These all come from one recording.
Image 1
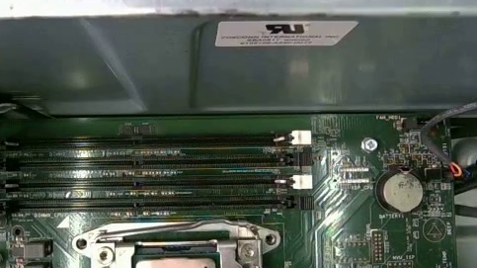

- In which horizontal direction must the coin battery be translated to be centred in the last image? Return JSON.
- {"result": "left"}
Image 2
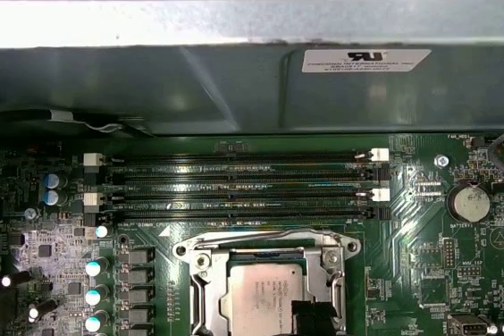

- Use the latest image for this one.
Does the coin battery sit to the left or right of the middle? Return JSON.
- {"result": "right"}
